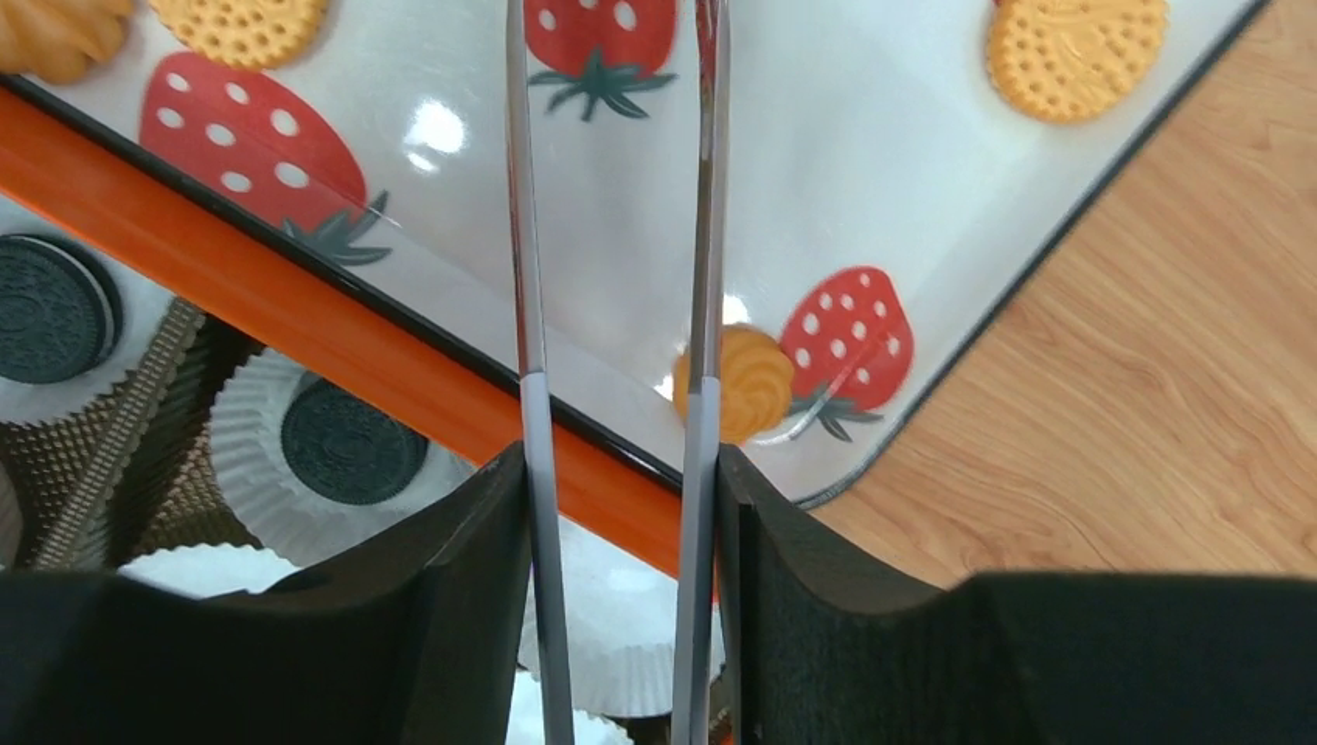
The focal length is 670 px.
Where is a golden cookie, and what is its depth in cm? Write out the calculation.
Location: (1072, 47)
Opposite edges: (988, 62), (1154, 62)
Size in pixels = 1154 - 988 = 166 px
Physical size ≈ 4.7 cm
Depth = focal length * physical size / size in pixels = 670 * 4.7 / 166 = 19.0 cm
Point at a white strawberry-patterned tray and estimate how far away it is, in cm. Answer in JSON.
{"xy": [907, 190], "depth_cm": 21.6}
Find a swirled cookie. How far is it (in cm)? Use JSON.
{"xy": [757, 373], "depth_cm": 22.6}
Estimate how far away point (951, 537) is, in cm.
26.6
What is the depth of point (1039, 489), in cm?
26.1
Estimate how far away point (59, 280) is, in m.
0.197
